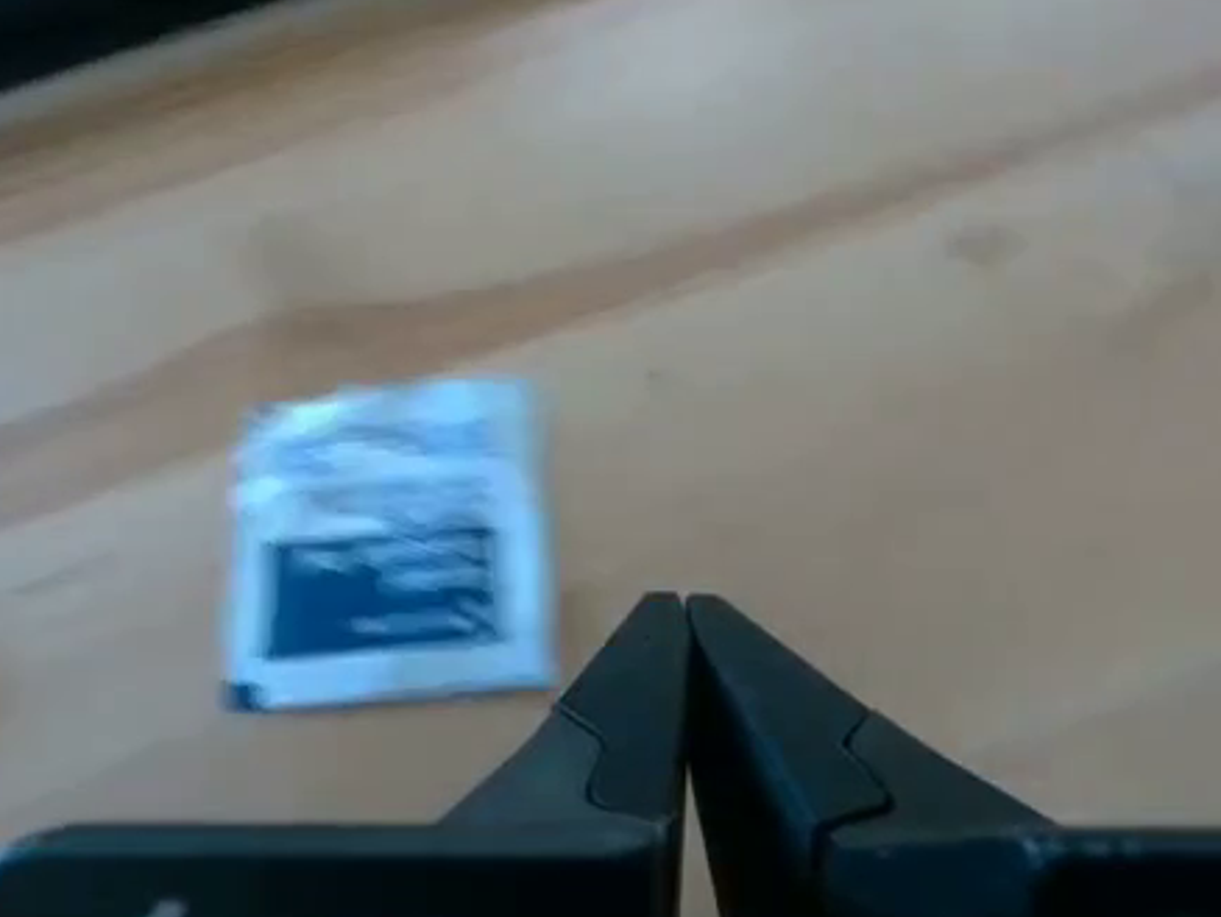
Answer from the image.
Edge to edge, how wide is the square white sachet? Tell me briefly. The estimated width of the square white sachet is 5.1 cm.
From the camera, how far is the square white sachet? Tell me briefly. The estimated depth of the square white sachet from the camera is 14.3 cm.
